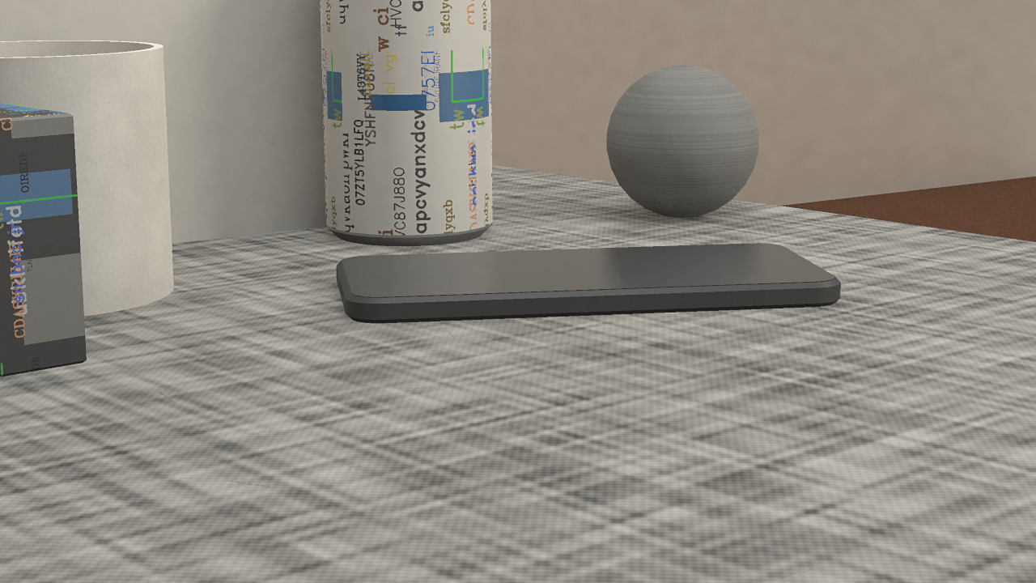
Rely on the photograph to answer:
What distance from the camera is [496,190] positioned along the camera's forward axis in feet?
2.760

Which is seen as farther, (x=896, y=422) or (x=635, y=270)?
(x=635, y=270)

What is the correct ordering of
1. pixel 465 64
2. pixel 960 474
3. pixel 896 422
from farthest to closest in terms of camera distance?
pixel 465 64 > pixel 896 422 > pixel 960 474

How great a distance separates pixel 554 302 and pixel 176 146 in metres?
0.205

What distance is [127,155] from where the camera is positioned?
0.576 m

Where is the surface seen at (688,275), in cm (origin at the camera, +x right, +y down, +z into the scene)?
(5.5, -0.5, 58.9)

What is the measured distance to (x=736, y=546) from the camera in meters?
0.356

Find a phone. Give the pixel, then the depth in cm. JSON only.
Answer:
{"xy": [580, 282], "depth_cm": 57.8}

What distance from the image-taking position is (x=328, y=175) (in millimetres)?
707

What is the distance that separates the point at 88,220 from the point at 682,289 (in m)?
0.188

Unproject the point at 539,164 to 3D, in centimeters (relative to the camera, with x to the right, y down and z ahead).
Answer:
(5.4, -32.0, 458.0)

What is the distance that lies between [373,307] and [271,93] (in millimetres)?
190

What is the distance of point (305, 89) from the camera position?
727mm

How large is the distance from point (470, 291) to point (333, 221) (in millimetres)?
153

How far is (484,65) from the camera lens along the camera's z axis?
2.290 feet

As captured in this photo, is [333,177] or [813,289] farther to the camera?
[333,177]

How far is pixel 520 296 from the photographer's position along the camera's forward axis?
1.848 feet

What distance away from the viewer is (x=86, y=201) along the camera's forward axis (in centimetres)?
56.7
